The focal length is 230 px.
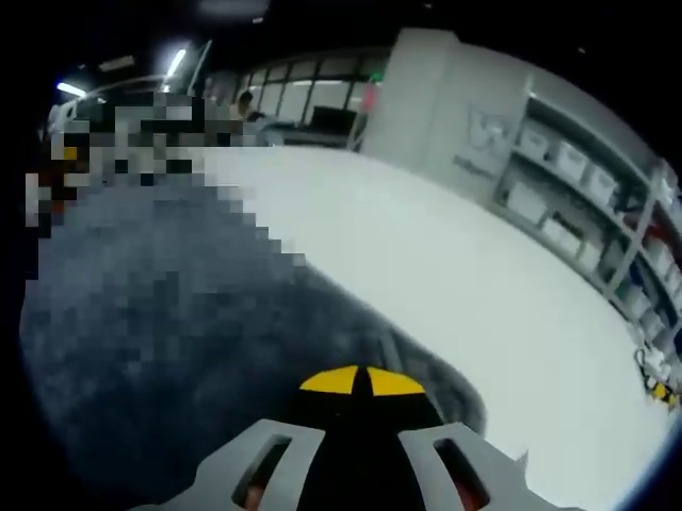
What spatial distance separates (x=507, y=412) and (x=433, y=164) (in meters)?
2.722

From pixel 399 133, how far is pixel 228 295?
2.763 meters

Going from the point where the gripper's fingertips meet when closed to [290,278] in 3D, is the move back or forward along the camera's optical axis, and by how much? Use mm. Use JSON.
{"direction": "forward", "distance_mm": 38}

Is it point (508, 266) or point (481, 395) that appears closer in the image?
point (481, 395)

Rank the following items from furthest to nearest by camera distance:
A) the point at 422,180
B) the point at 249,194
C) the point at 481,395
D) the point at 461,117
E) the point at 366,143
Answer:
the point at 366,143, the point at 461,117, the point at 422,180, the point at 249,194, the point at 481,395

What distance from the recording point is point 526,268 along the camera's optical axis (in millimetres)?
363

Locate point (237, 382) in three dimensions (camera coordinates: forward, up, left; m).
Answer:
(0.090, -0.058, 0.058)

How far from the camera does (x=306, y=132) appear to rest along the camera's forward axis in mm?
2180

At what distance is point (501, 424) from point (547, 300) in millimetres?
285

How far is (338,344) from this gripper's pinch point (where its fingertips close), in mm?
23

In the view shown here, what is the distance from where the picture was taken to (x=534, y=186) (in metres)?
1.743

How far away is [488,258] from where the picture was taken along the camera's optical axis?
0.333m

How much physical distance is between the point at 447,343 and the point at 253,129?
8.899 ft

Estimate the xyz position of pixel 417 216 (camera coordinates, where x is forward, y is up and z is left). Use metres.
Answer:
(0.392, 0.088, -0.113)

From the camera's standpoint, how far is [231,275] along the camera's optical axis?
0.149 metres

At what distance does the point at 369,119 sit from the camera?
243.3cm

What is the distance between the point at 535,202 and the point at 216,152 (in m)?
2.307

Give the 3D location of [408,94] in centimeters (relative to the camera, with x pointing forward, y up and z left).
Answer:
(204.5, 200.8, -63.4)

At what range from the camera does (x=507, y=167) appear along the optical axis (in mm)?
1864

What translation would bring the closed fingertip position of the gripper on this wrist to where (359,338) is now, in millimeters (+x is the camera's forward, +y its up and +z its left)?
(11, 9, 8)

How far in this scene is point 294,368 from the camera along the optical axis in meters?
0.106

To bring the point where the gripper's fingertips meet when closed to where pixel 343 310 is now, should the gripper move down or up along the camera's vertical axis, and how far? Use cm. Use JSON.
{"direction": "up", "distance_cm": 2.4}

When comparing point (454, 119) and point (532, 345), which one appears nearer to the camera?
point (532, 345)

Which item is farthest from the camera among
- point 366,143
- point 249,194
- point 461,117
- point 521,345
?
point 366,143

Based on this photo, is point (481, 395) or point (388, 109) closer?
point (481, 395)

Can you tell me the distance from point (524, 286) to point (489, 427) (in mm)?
273

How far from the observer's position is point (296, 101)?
3787 mm
